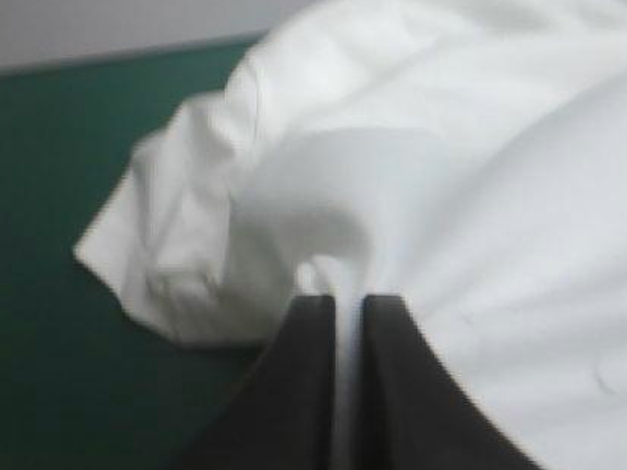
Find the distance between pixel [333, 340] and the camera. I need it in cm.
10.4 centimeters
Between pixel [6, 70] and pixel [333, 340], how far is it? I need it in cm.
30.4 centimeters
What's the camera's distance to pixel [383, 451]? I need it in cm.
8.6 centimeters
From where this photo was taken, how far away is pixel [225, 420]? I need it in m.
0.084 meters
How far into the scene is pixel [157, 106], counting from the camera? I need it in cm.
35.2 centimeters
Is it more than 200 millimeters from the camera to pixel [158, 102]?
yes
